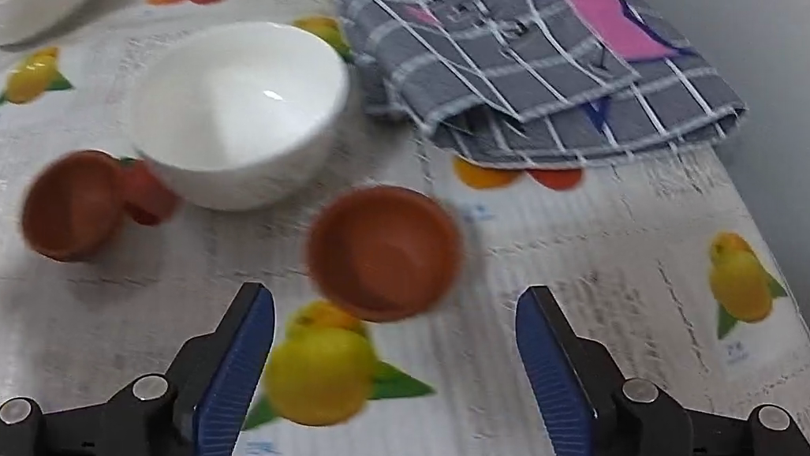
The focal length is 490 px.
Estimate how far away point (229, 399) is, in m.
0.077
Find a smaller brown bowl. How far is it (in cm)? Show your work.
Position in the image: (382, 252)
Opposite edges: (318, 214), (450, 289)
Span in pixels = √((450 − 318)² + (289 − 214)²) = 152 px
True span ≈ 7.2 cm
Depth = focal length × true span ÷ span in pixels = 490 × 7.2 ÷ 152 = 23.2 cm
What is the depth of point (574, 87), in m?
0.295
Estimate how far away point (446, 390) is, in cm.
20.3
